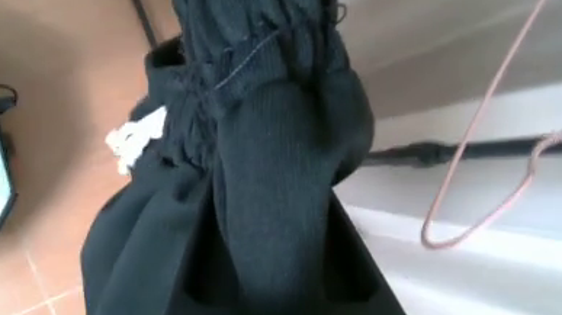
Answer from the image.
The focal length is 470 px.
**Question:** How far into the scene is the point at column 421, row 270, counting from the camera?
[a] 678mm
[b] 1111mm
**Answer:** [b] 1111mm

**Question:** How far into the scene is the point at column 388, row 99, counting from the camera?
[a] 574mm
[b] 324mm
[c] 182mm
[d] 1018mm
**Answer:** [d] 1018mm

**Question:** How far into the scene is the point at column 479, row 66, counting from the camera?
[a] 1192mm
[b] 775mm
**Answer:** [b] 775mm

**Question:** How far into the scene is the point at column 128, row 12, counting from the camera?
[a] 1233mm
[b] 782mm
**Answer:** [a] 1233mm

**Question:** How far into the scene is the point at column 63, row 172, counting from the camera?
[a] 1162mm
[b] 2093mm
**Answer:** [a] 1162mm

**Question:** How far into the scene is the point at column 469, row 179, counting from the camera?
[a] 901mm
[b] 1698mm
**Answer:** [a] 901mm

